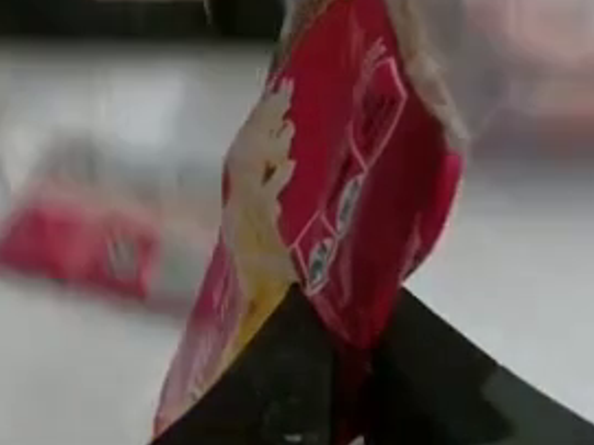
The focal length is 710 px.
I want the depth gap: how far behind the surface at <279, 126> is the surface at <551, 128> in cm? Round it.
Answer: 32
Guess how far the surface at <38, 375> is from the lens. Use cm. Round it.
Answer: 31
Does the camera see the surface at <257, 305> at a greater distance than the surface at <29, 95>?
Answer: No.
